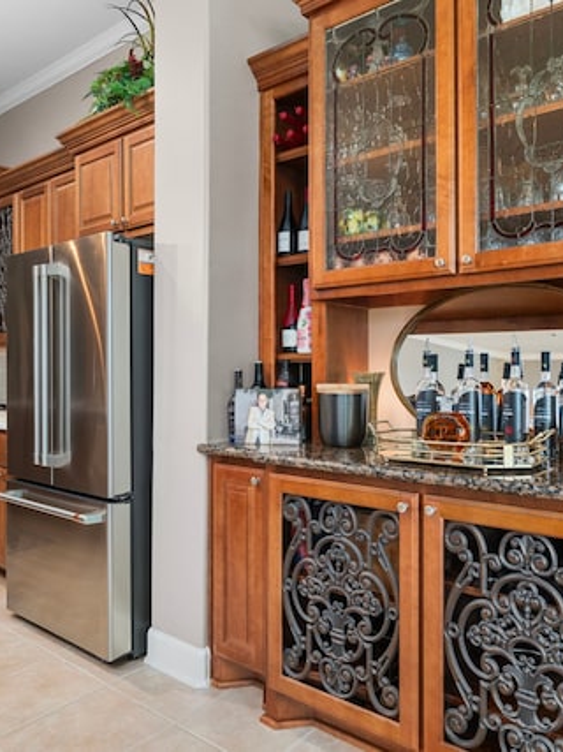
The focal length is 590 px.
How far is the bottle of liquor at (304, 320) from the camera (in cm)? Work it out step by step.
Edges: (305, 277), (303, 353)
Real size ≈ 32.1 cm
Size in pixels = √((305 − 303)² + (353 − 277)²) = 76 px
Distance from the camera = focal length × real size ÷ size in pixels = 590 × 32.1 ÷ 76 = 249.2 cm
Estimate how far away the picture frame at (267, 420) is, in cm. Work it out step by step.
Edges: (233, 418), (302, 418)
Real size ≈ 27.1 cm
Size in pixels = 302 − 233 = 69 px
Distance from the camera = focal length × real size ÷ size in pixels = 590 × 27.1 ÷ 69 = 231.7 cm
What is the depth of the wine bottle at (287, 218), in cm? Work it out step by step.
Edges: (285, 192), (286, 254)
Real size ≈ 27.1 cm
Size in pixels = √((286 − 285)² + (254 − 192)²) = 62 px
Distance from the camera = focal length × real size ÷ size in pixels = 590 × 27.1 ÷ 62 = 257.9 cm
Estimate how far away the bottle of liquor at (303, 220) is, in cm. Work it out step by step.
Edges: (304, 188), (304, 252)
Real size ≈ 27.3 cm
Size in pixels = 252 − 188 = 64 px
Distance from the camera = focal length × real size ÷ size in pixels = 590 × 27.3 ÷ 64 = 251.7 cm
